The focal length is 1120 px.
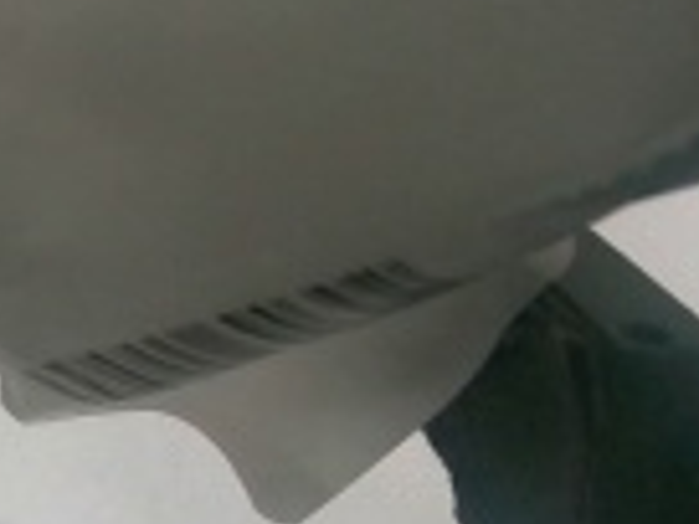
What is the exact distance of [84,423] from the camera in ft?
0.539

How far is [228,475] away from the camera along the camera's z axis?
0.539ft

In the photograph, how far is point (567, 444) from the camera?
3.22 inches

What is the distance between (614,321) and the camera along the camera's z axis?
8.2 centimetres
